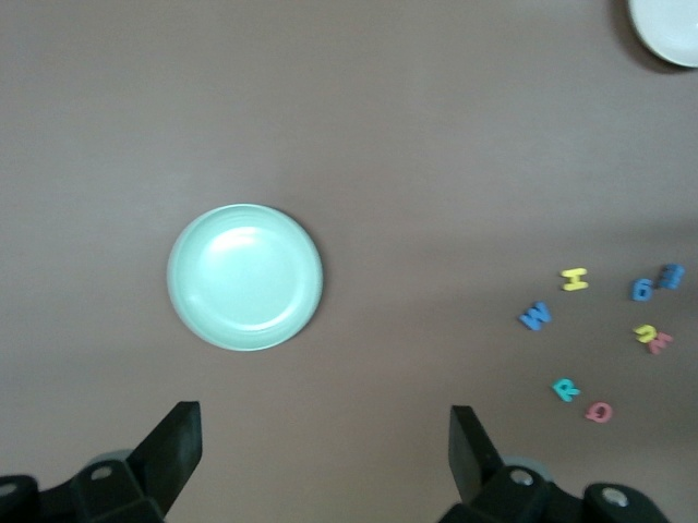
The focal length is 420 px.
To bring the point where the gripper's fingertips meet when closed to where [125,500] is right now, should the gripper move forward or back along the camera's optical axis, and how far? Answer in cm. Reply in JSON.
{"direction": "back", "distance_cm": 7.0}

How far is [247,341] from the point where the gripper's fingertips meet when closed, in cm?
44.4

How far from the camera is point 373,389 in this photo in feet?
2.04

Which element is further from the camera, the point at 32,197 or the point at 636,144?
the point at 636,144

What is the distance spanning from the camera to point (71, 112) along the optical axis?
0.56 meters

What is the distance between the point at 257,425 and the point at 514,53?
0.64 metres

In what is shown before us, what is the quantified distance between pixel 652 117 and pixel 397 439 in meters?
0.60

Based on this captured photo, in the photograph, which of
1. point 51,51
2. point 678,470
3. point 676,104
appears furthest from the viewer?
point 678,470

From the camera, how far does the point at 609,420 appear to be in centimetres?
64.7

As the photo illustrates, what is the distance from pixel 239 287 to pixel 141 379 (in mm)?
197

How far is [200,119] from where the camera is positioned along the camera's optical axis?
22.25 inches

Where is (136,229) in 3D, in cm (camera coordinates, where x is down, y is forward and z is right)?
(-5.0, 57.7, -29.6)

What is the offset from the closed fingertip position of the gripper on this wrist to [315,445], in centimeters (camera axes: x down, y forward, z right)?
(20.4, 46.1, -4.4)

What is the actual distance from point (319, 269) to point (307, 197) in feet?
0.33

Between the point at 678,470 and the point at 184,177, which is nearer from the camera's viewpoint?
the point at 184,177

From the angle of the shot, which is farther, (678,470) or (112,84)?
(678,470)

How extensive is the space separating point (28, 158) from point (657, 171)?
875 millimetres

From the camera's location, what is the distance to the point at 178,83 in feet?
1.83

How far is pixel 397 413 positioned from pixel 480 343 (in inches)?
6.31

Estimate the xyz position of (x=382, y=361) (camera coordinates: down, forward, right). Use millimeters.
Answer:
(139, 616, 43)

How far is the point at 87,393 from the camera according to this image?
0.60 m

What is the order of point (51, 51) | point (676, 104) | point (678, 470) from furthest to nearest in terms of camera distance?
point (678, 470)
point (676, 104)
point (51, 51)

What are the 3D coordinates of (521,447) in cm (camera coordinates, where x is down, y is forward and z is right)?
(27.8, 64.4, 26.0)

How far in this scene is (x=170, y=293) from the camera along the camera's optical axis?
0.56 meters

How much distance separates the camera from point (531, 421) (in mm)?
640

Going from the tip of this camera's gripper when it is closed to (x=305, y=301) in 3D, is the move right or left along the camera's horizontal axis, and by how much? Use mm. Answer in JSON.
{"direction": "left", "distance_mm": 54}

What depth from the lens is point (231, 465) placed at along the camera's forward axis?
62.2 centimetres
